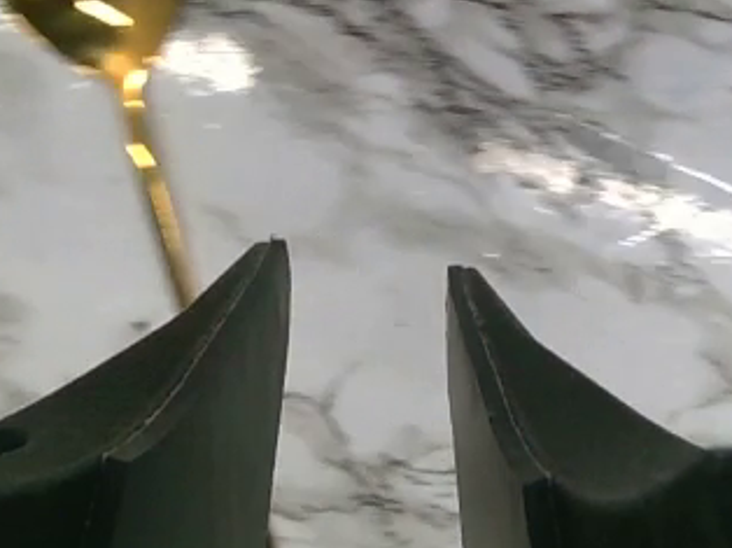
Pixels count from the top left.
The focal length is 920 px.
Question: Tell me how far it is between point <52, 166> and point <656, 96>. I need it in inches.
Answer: Approximately 5.6 inches

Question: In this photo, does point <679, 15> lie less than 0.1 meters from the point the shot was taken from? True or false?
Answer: False

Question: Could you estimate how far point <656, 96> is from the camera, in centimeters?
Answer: Approximately 20.5 centimeters

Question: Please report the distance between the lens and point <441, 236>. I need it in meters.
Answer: Approximately 0.224 meters

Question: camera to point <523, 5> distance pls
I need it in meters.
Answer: Approximately 0.195 meters

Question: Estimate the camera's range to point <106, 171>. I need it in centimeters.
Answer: Approximately 21.6 centimeters

